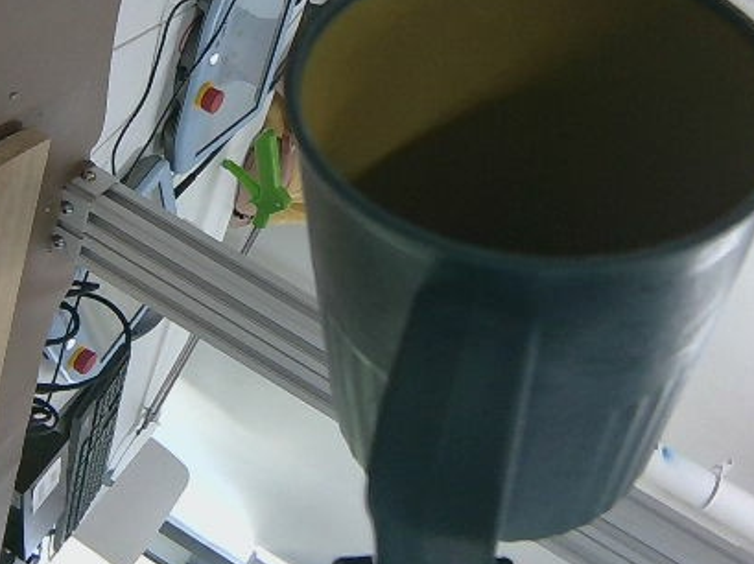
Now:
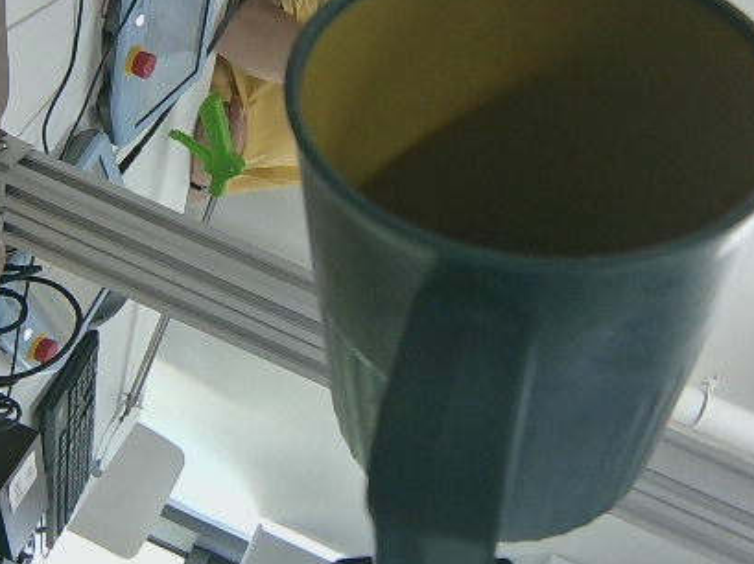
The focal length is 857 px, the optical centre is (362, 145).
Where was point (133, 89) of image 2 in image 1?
[198, 121]
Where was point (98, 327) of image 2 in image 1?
[132, 341]
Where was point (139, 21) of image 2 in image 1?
[213, 59]
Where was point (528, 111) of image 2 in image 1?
moved
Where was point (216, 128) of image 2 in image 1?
[268, 162]
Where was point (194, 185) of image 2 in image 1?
[237, 213]
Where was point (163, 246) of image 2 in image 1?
[228, 287]
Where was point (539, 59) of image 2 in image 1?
moved
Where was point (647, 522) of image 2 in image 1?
out of view
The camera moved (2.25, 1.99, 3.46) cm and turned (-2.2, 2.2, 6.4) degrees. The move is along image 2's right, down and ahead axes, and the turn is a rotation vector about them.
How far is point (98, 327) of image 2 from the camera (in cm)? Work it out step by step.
Same point in image 1: (132, 341)
Lens distortion: small
With the camera's turn undone = (132, 341) rotated by (2.2, -2.2, -6.4) degrees = (120, 335)
Shift in x = 120 - 98 = 22 px
Pixels from centre = 120 - 362 = -242 px
Depth = (focal length × move right - pixels from centre × move ahead) / shift = (857 × 2.25 - (-242) × 3.46) / 22 = (1928.25 - (-837.32)) / 22 = 2765.57 / 22 = 125.7 cm
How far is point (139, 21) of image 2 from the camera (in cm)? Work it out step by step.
Same point in image 1: (213, 59)
Lens distortion: small
With the camera's turn undone = (213, 59) rotated by (2.2, -2.2, -6.4) degrees = (168, 44)
Shift in x = 168 - 139 = 29 px
Pixels from centre = 168 - 362 = -194 px
Depth = (focal length × move right - pixels from centre × move ahead) / shift = (857 × 2.25 - (-194) × 3.46) / 29 = (1928.25 - (-671.24)) / 29 = 2599.49 / 29 = 89.6 cm
